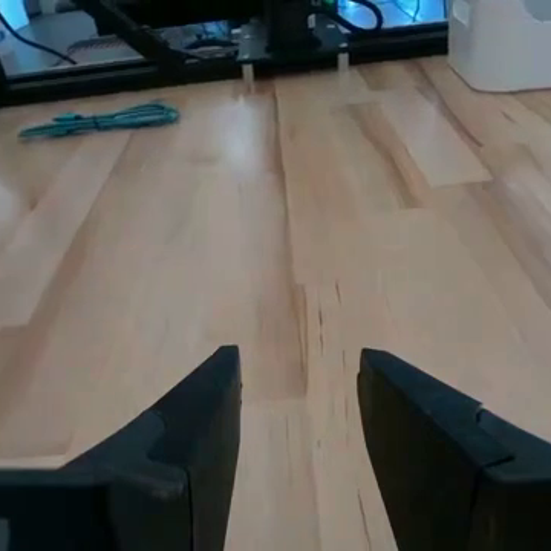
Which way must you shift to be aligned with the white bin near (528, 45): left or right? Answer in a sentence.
The side of the gripper that the white bin near (528, 45) is on is the right.
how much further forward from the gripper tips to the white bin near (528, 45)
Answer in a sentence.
The forward distance from the fingertips along the gripper's pointing direction to the white bin near (528, 45) is 14.1 inches.
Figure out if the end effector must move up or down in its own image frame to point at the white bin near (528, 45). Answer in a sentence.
Pointing the TCP at the white bin near (528, 45) means moving it in the image up.
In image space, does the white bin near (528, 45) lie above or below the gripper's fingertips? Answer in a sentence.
In the photo, the white bin near (528, 45) is above the gripper's fingertips.
